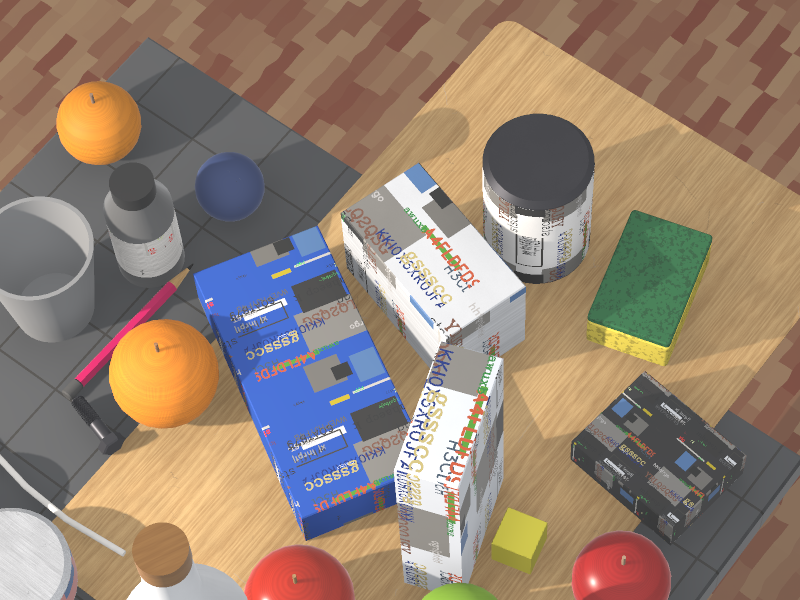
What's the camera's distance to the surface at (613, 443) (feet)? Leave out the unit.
5.2

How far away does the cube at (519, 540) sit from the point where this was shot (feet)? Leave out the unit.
5.1

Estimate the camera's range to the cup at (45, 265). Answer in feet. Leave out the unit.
5.5

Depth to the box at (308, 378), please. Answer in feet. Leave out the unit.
5.3

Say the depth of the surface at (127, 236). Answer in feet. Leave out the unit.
5.3

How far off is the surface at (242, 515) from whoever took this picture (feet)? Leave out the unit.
5.3

